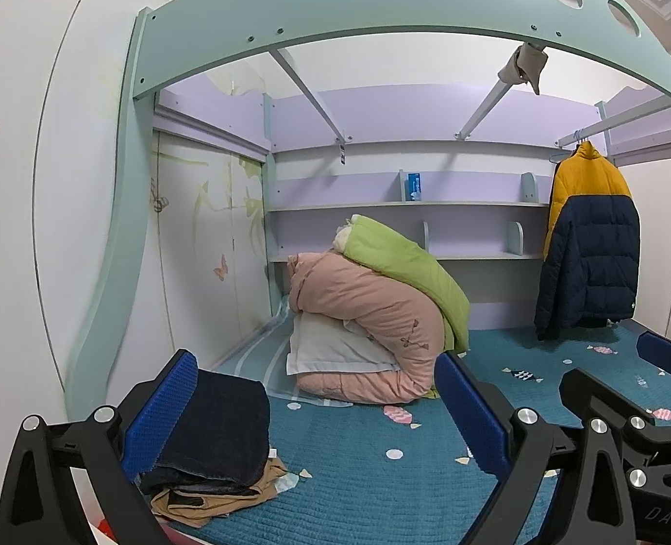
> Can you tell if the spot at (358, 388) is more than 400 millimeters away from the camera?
yep
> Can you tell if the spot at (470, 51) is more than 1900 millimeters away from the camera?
nope
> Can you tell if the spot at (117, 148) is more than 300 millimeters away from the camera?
yep
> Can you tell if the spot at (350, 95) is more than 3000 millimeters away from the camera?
nope
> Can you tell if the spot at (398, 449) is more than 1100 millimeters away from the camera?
nope
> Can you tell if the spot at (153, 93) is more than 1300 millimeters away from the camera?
nope
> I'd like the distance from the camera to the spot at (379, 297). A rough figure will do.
around 882 millimeters
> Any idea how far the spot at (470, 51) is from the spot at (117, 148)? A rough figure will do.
around 1592 millimeters
